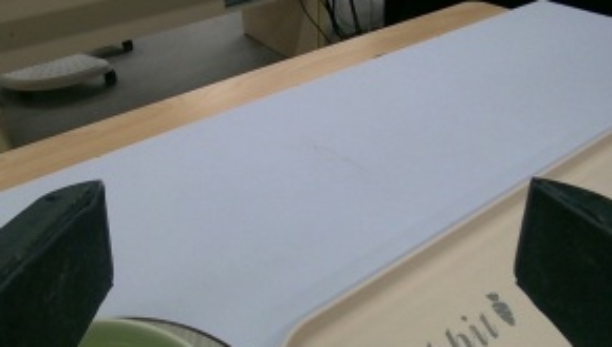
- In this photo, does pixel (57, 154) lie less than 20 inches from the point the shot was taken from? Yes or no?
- Yes
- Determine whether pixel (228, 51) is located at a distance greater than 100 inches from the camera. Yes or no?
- No
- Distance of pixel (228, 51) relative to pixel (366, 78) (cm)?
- The distance is about 151 centimetres.
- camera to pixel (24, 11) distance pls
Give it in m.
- It's 1.09 metres away.
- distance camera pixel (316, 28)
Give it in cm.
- 164 centimetres, roughly.
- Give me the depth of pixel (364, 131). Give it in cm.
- Estimated at 39 centimetres.
